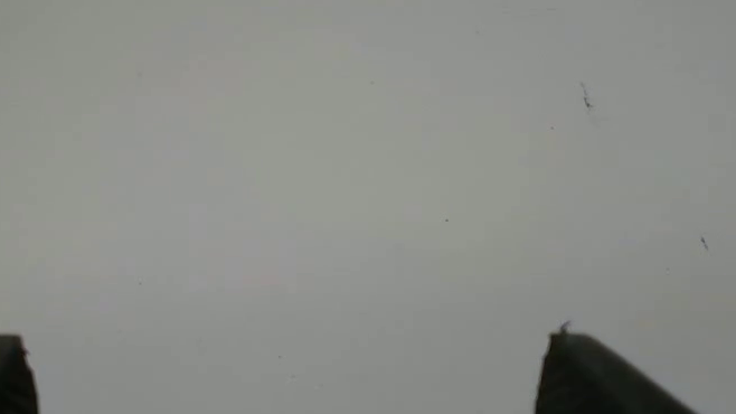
Point (92, 220) sits 33.2cm from the camera.
Of point (106, 358) and point (578, 401), the shallower in depth is point (578, 401).
The range from the camera to point (637, 329) is 29.3cm.
The distance separating point (92, 220) and point (578, 401) is roughly 25.3cm.
Ranking point (314, 21) and point (236, 404) by depth, the farther comes out as point (314, 21).
